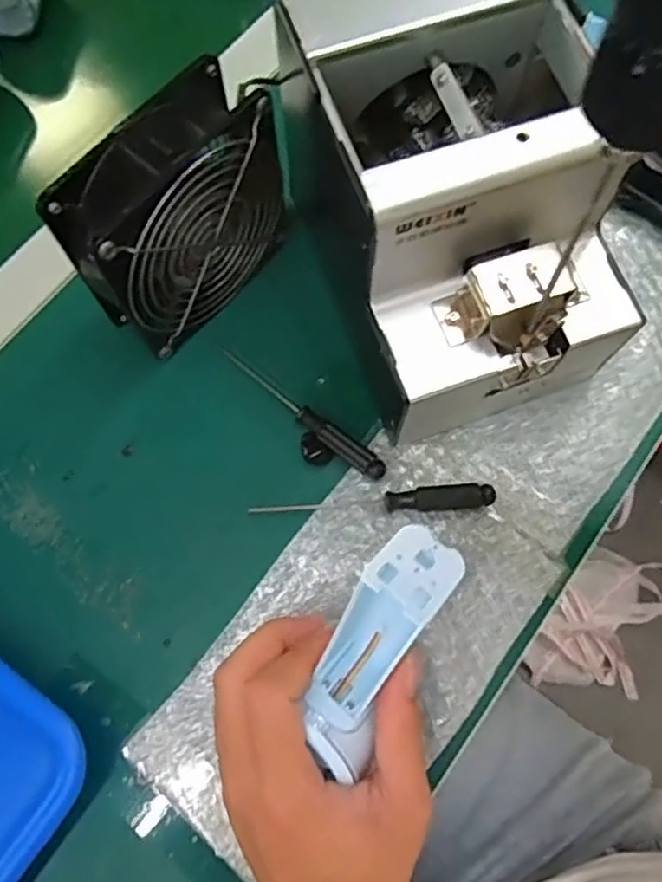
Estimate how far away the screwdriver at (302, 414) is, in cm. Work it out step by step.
Edges: (228, 358), (386, 468)
Actual size across the line of sight: about 11.1 cm
Apparent size = sqrt((386 - 228)^2 + (468 - 358)^2) = 193 px
Focal length: about 660 px
Distance = focal length * actual size / apparent size = 660 * 11.1 / 193 = 38.0 cm
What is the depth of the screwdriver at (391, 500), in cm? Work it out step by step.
Edges: (247, 511), (495, 495)
Actual size across the line of sight: about 13.7 cm
Apparent size = sqrt((495 - 247)^2 + (511 - 495)^2) = 249 px
Distance = focal length * actual size / apparent size = 660 * 13.7 / 249 = 36.3 cm
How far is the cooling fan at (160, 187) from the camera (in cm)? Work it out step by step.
Edges: (75, 269), (268, 96)
Actual size across the line of sight: about 14.1 cm
Apparent size = sqrt((268 - 75)^2 + (269 - 96)^2) = 259 px
Distance = focal length * actual size / apparent size = 660 * 14.1 / 259 = 35.9 cm
